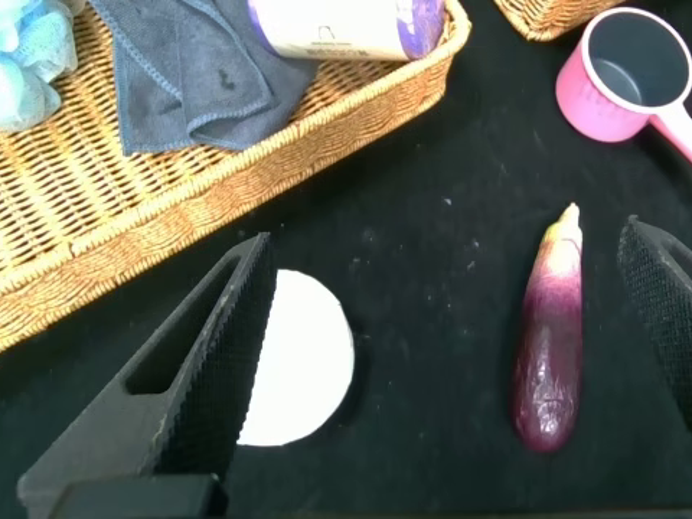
Let's figure out how wide the eggplant is. I need it in cm. Tell me briefly. About 3.6 cm.
How much distance separates the camera from the eggplant in cm? Tell me briefly. Somewhere near 27.7 cm.
How big is the eggplant along its longest side in cm? Tell me briefly. 14.4 cm.
